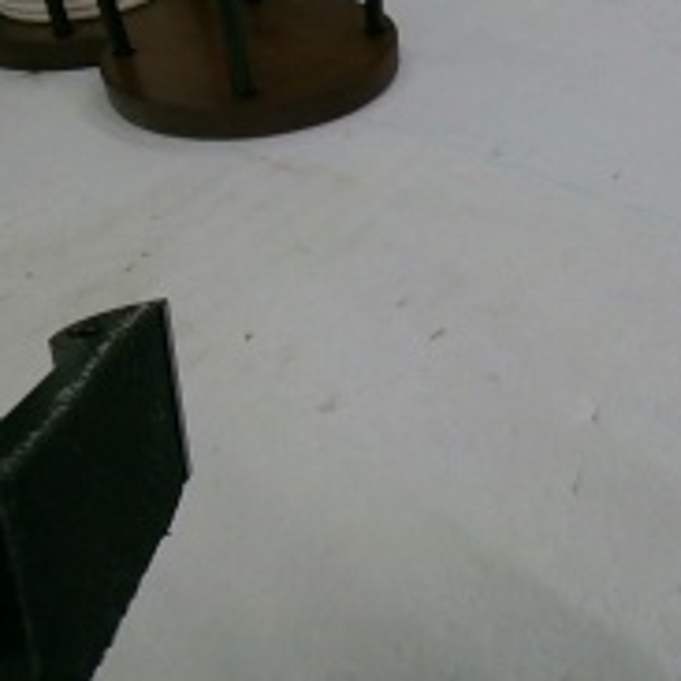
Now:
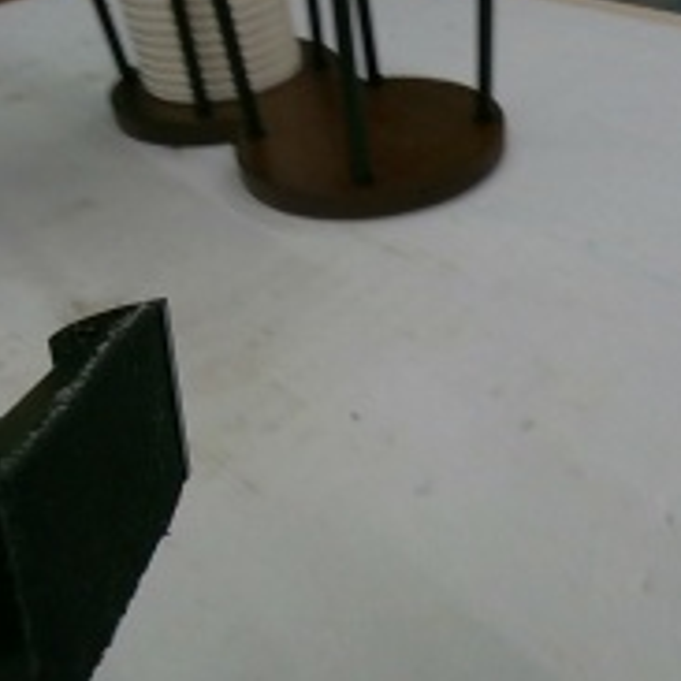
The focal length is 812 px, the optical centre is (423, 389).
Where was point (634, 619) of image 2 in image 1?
[565, 523]
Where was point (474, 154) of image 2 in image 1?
[366, 68]
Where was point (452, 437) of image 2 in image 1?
[356, 351]
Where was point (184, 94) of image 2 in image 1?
[39, 12]
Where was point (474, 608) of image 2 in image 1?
[391, 525]
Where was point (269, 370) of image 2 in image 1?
[149, 293]
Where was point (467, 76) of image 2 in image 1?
out of view
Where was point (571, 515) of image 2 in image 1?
[490, 422]
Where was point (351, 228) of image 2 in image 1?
[235, 147]
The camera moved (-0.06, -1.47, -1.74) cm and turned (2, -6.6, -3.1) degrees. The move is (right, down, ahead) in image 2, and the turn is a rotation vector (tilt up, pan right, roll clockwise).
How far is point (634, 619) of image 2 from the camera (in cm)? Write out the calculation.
In image 1: (565, 523)
Lens distortion: small
Without the rotation = (565, 523) rotated by (-2, 6.6, 3.1) degrees = (656, 567)
Disparity in y = 567 − 619 = -52 px
Pixels from centre = 567 − 389 = 178 px
Depth = (focal length × move down − pixels from centre × move ahead) / disparity = (812 × (-1.47) − 178 × (-1.74)) / (-52) = (-1193.64 − (-309.72)) / (-52) = -883.92 / (-52) = 17.0 cm
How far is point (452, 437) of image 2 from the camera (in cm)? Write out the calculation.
In image 1: (356, 351)
Lens distortion: small
Without the rotation = (356, 351) rotated by (-2, 6.6, 3.1) degrees = (451, 378)
Disparity in y = 378 − 437 = -59 px
Pixels from centre = 378 − 389 = -11 px
Depth = (focal length × move down − pixels from centre × move ahead) / disparity = (812 × (-1.47) − (-11) × (-1.74)) / (-59) = (-1193.64 − 19.14) / (-59) = -1212.78 / (-59) = 20.6 cm
